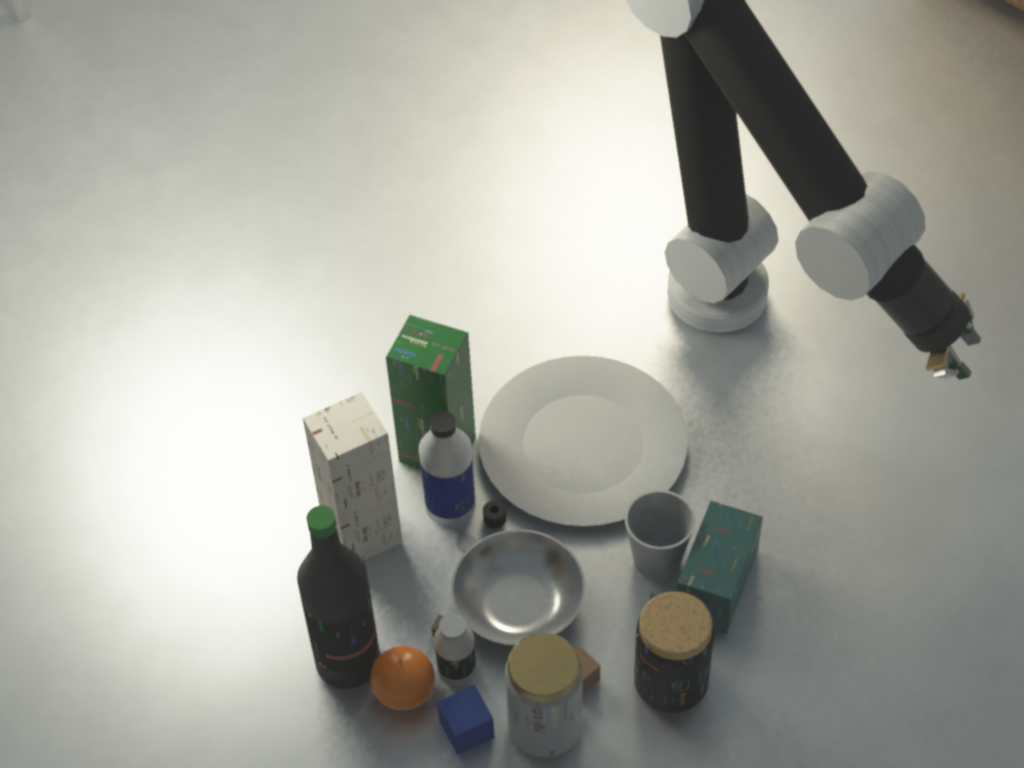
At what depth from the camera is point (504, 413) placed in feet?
7.937

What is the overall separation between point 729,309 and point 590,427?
9.69 inches

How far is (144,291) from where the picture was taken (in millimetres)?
2572

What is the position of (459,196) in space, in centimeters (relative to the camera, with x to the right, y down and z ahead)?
(-7.3, -25.9, 266.1)

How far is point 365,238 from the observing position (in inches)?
103.09

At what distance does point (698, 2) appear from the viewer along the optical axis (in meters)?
2.129

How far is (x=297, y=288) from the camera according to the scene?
256.8 cm

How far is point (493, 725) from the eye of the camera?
7.015 ft

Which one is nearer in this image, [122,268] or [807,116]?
[807,116]

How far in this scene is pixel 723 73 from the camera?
2147 millimetres

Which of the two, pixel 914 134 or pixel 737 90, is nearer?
pixel 737 90

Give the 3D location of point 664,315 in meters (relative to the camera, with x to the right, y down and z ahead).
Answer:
(0.200, -0.090, 2.524)

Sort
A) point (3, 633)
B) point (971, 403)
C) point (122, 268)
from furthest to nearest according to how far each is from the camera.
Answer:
point (122, 268) → point (971, 403) → point (3, 633)

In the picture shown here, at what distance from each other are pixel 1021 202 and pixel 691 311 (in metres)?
0.508

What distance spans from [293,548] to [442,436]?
0.832ft

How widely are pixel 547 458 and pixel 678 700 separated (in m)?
0.381

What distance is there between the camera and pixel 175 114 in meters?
2.772
